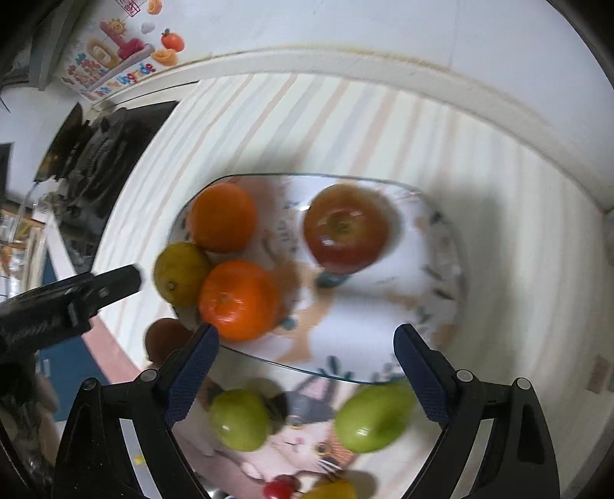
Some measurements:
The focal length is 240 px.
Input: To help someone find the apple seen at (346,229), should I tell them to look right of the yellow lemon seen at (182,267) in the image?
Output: yes
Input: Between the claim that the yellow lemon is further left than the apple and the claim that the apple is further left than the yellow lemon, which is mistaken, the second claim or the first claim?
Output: the second claim
